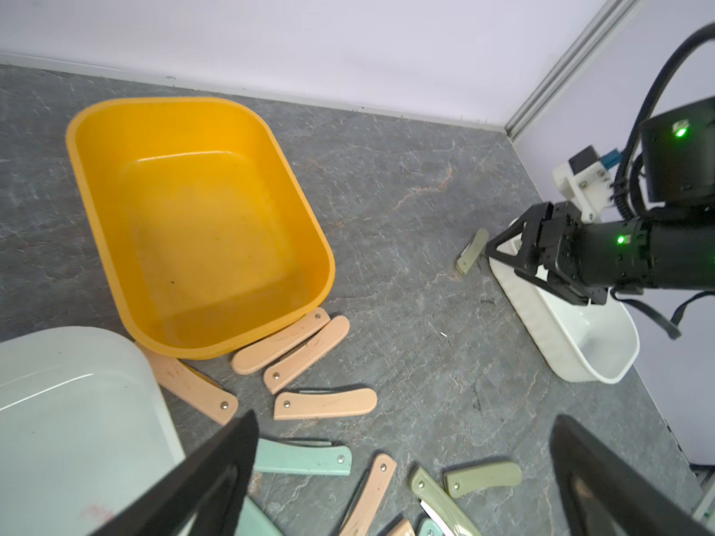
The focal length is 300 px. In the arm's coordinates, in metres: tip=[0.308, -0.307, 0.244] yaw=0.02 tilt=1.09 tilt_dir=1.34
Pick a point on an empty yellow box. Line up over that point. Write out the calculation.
Empty yellow box: at (101, 208)
Going straight down, the gripper lands at: (289, 455)
Error right in the picture ≈ -0.186 m
Error up in the picture ≈ 0.161 m
Picture right, in the arm's axes = (cos(yaw), sin(yaw)) = (cos(0.02), sin(0.02)) = (1.000, 0.020)
Picture up, in the arm's axes = (-sin(yaw), cos(yaw)) = (-0.020, 1.000)
Move = error right × picture right + error up × picture up = -0.186 × (1.000, 0.020) + 0.161 × (-0.020, 1.000) = (-0.189, 0.157) m
New position = tip + move = (0.308, -0.307) + (-0.189, 0.157) = (0.119, -0.150) m
Length of the move = √((-0.189)² + 0.157²) = 0.246 m
Lined up before moving (within 0.02 m)? 0.246 ≥ 0.02, so no
